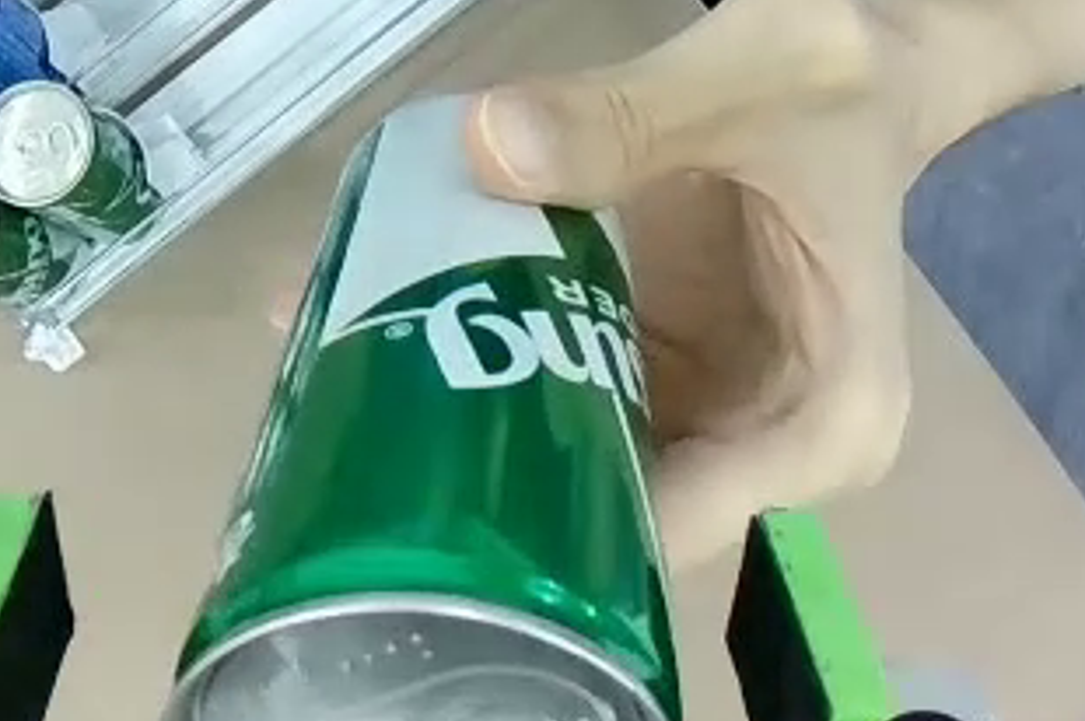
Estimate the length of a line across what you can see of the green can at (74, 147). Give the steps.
True size: about 4.7 cm
Edges: (49, 214), (90, 106)
Size in the image = sqrt((90 - 49)^2 + (214 - 106)^2) = 116 px
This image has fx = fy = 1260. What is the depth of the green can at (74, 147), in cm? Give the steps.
Depth = focal length * true size / size in the image = 1260 * 4.7 / 116 = 51.1 cm
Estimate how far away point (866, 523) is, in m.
0.58
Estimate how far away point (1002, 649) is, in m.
0.56
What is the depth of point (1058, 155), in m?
1.46
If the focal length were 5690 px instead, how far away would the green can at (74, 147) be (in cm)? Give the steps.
Depth = focal length * true size / size in the image = 5690 * 4.7 / 116 = 230.5 cm
